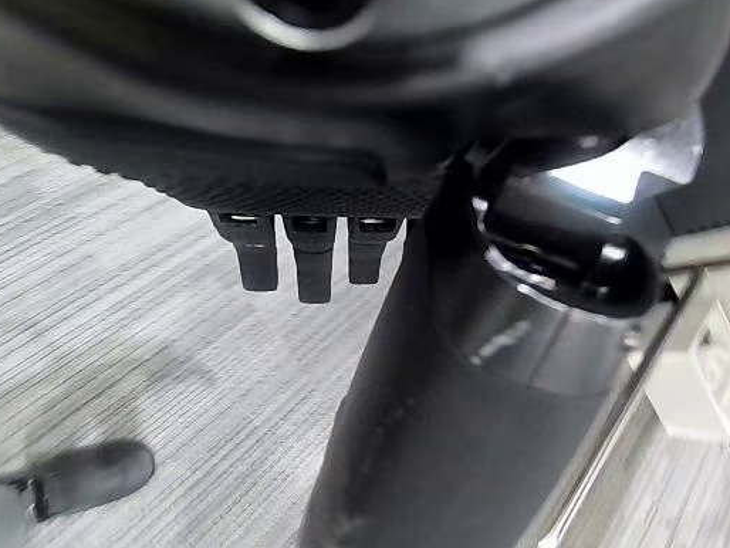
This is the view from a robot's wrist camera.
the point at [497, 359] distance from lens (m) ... 0.068
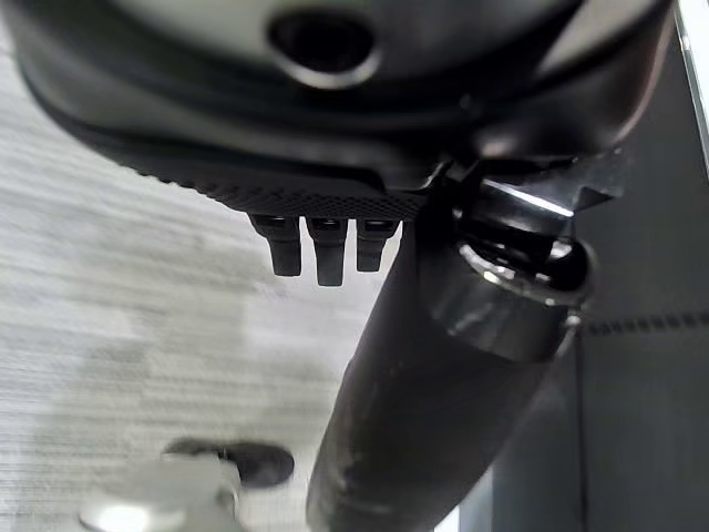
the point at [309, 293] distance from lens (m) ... 0.613
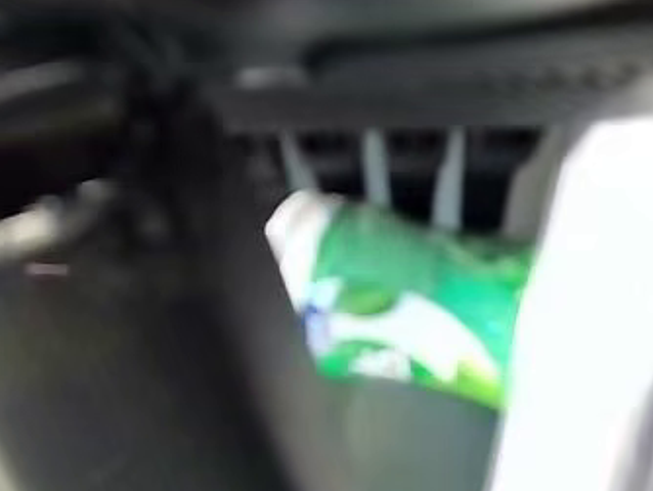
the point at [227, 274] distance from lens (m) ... 0.063
